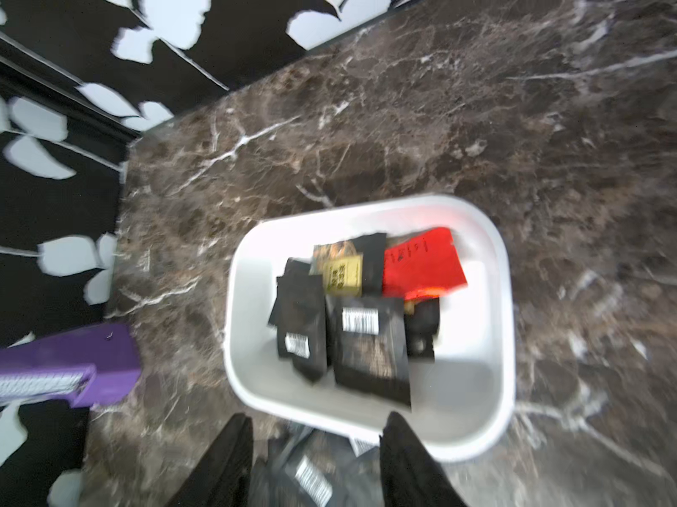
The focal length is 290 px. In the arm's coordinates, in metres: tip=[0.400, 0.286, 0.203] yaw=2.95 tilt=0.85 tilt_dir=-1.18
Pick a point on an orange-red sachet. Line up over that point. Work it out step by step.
Orange-red sachet: pixel (422, 263)
Where the gripper would land: (426, 364)
Error right in the picture ≈ 0.008 m
Error up in the picture ≈ 0.078 m
Picture right, in the arm's axes = (cos(yaw), sin(yaw)) = (cos(2.95), sin(2.95)) = (-0.982, 0.190)
Picture up, in the arm's axes = (-sin(yaw), cos(yaw)) = (-0.190, -0.982)
Move = error right × picture right + error up × picture up = 0.008 × (-0.982, 0.190) + 0.078 × (-0.190, -0.982) = (-0.023, -0.075) m
Goal = tip + move = (0.400, 0.286) + (-0.023, -0.075) = (0.377, 0.211) m
Length of the move = √((-0.023)² + (-0.075)²) = 0.078 m
Lined up already (within 0.02 m)? 0.078 ≥ 0.02, so no
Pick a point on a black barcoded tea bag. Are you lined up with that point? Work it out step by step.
Black barcoded tea bag: pixel (365, 321)
Where the gripper would land: (426, 364)
Error right in the picture ≈ -0.039 m
Error up in the picture ≈ 0.034 m
Picture right, in the arm's axes = (cos(yaw), sin(yaw)) = (cos(2.95), sin(2.95)) = (-0.982, 0.190)
Picture up, in the arm's axes = (-sin(yaw), cos(yaw)) = (-0.190, -0.982)
Move = error right × picture right + error up × picture up = -0.039 × (-0.982, 0.190) + 0.034 × (-0.190, -0.982) = (0.032, -0.041) m
Goal = tip + move = (0.400, 0.286) + (0.032, -0.041) = (0.432, 0.245) m
Length of the move = √(0.032² + (-0.041)²) = 0.052 m
Lined up (within 0.02 m)? 0.052 ≥ 0.02, so no
